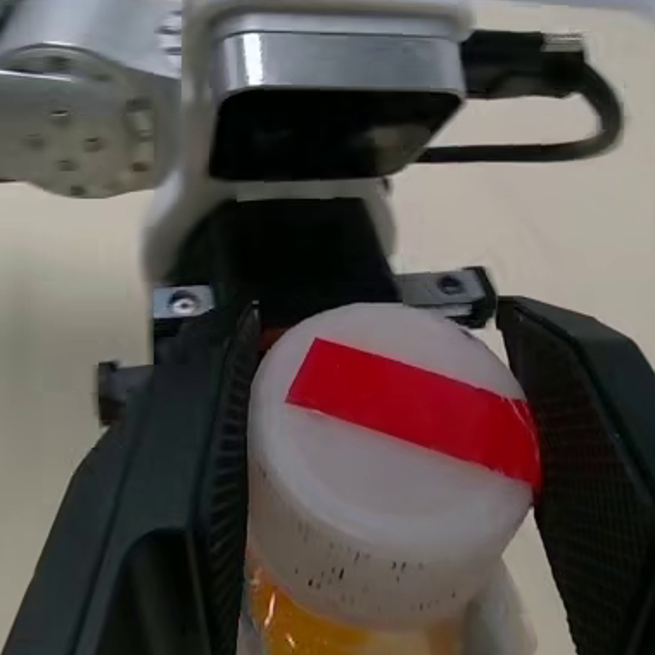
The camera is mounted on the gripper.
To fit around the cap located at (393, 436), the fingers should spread 3.5 cm.
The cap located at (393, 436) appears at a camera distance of 8.2 cm.
